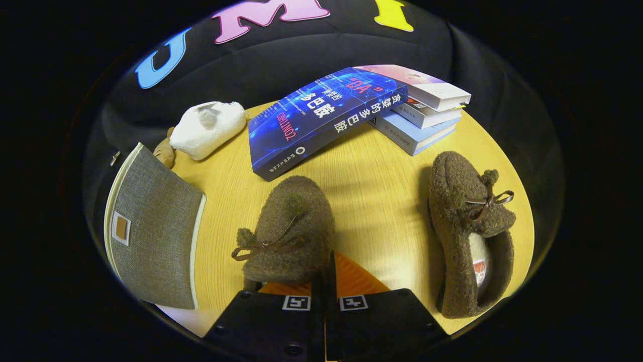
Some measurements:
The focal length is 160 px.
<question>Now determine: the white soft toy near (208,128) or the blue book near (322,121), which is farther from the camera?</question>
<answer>The white soft toy.</answer>
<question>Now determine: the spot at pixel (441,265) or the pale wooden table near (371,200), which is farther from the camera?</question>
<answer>The pale wooden table near (371,200).</answer>
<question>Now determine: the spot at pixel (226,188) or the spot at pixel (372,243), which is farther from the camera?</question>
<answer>The spot at pixel (226,188).</answer>
